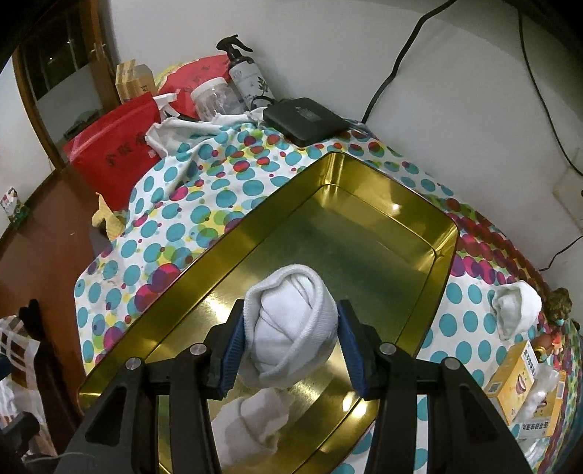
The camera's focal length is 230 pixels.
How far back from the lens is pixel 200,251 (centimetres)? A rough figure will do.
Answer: Around 22 centimetres.
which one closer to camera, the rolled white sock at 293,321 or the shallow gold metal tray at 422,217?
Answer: It looks like the rolled white sock is nearer.
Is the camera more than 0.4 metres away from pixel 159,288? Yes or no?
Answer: no
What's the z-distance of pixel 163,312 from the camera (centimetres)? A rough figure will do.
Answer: Roughly 14 centimetres.
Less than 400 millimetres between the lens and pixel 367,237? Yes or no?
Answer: yes
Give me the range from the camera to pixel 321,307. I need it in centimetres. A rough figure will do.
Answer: Approximately 10 centimetres.
